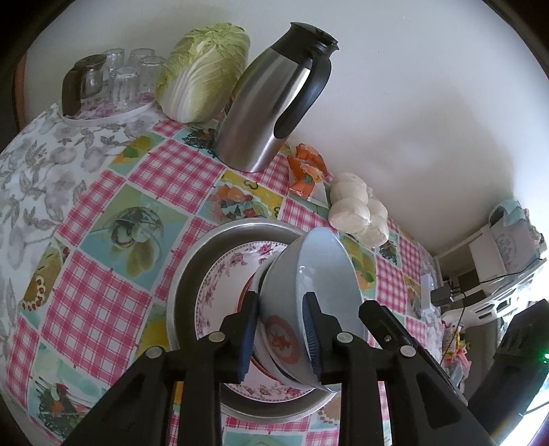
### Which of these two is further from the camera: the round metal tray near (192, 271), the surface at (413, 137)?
the surface at (413, 137)

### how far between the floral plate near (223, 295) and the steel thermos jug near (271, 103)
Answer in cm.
26.5 cm

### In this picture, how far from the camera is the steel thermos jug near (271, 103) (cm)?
25.8 cm

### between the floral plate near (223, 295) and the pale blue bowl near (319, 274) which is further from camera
the floral plate

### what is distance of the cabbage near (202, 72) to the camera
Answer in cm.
23.2 cm

